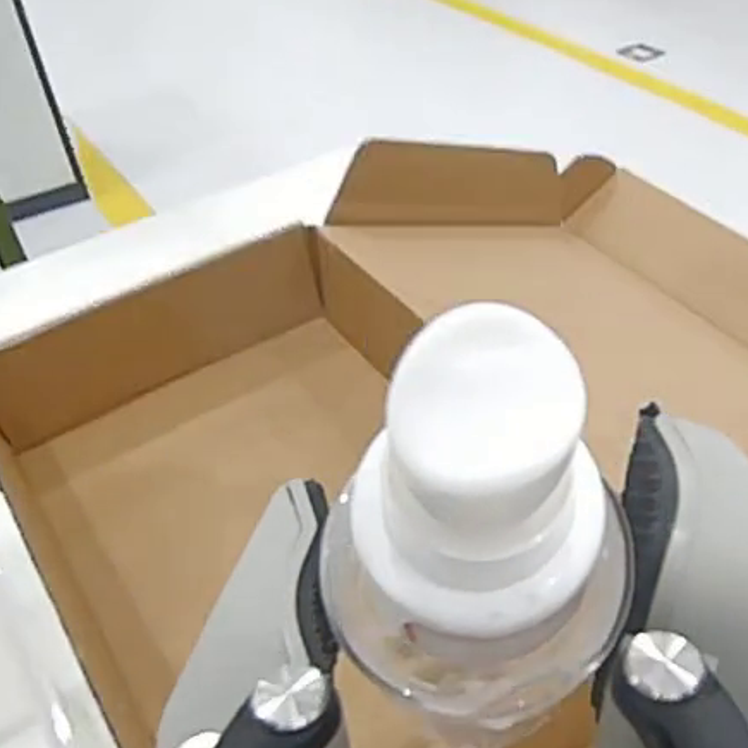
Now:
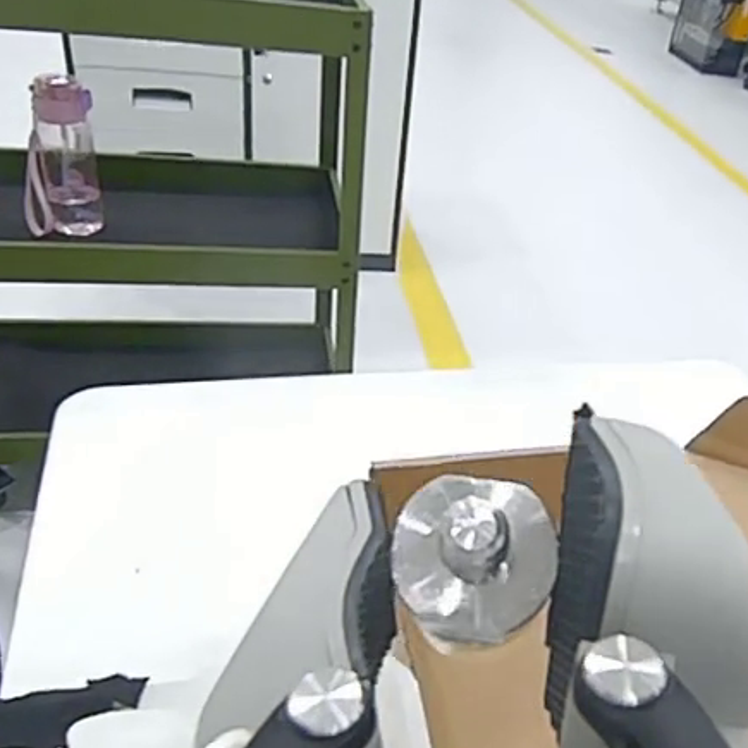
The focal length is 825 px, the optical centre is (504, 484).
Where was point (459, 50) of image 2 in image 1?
out of view
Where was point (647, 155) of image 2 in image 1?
out of view
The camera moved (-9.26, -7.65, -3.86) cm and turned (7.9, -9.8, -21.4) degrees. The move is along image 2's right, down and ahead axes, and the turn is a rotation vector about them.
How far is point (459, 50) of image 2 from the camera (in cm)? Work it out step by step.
Match in image 1: out of view, so can't triangulate
Depth by eye: about 366.6 cm
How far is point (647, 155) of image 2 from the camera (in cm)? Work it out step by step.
Match in image 1: out of view, so can't triangulate
Depth by eye: about 293.9 cm
